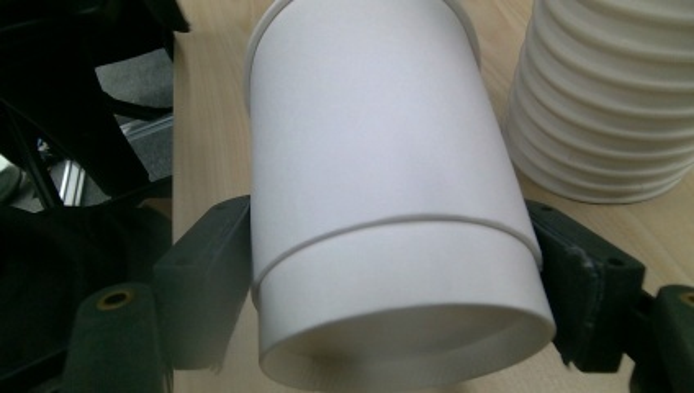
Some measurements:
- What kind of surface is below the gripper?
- It is a light tabletop with a wood-grain look.
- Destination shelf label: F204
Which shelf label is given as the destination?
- The destination shelf label is F204.
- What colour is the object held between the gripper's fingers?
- White
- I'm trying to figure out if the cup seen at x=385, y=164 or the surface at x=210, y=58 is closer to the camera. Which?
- the cup seen at x=385, y=164
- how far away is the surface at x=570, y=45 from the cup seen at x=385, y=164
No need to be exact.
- 11 centimetres
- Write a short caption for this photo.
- A dark gripper holds a smooth cup beside a ribbed container on a table.
